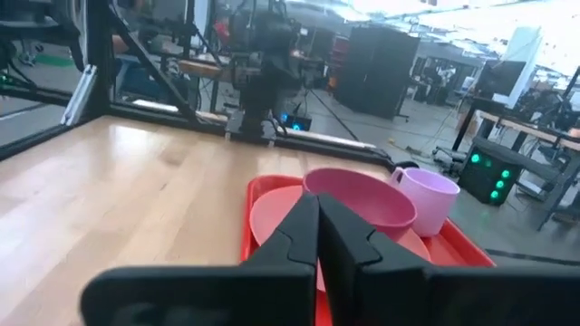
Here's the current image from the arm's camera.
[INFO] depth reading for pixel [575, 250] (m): 2.6
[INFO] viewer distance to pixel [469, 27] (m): 4.5
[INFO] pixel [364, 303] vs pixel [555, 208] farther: pixel [555, 208]
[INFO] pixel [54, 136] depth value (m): 0.5
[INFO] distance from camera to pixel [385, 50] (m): 5.0
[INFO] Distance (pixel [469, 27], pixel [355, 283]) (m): 5.6
